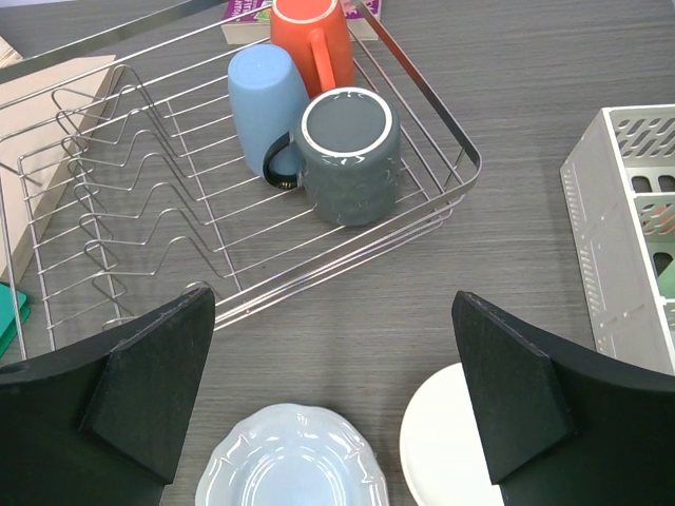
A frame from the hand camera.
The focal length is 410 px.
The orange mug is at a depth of 34.8 centimetres.
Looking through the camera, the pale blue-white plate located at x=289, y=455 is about 32.5 centimetres away.
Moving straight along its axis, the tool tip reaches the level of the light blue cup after 21.9 centimetres.
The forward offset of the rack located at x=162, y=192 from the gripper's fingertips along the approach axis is 26.0 centimetres.
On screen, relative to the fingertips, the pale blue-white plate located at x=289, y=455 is lower.
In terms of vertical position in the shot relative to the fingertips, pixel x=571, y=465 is further down.
